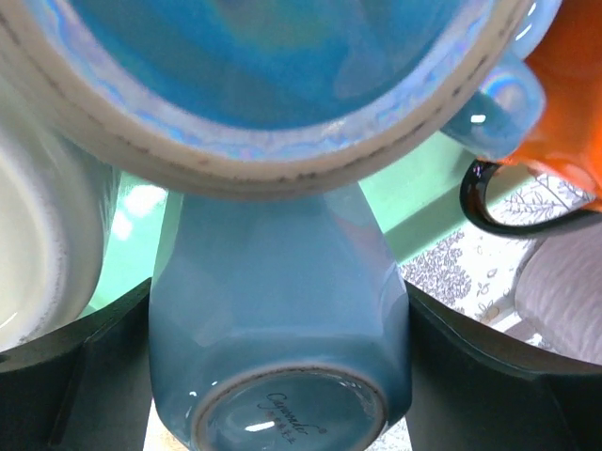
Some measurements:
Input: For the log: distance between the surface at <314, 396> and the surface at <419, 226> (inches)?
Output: approx 5.4 in
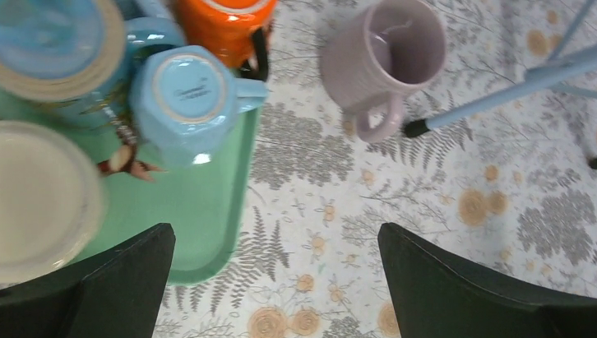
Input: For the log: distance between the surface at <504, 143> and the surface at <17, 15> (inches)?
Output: approx 20.4 in
